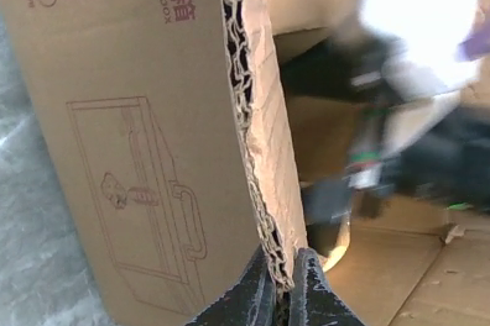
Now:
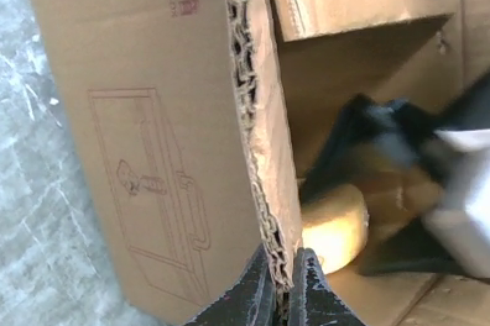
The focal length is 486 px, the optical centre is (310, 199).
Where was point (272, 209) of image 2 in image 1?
moved
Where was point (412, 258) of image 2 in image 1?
out of view
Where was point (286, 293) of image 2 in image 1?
on the gripper
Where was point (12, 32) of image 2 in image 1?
hidden
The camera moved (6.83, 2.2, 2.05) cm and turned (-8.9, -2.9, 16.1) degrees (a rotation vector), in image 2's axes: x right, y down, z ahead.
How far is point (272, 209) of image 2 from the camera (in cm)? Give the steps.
Match in image 1: it moved, so can't triangulate
Estimated depth ≈ 11.7 cm
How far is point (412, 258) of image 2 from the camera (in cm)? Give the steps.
Match in image 1: out of view, so can't triangulate
Estimated depth ≈ 30.6 cm
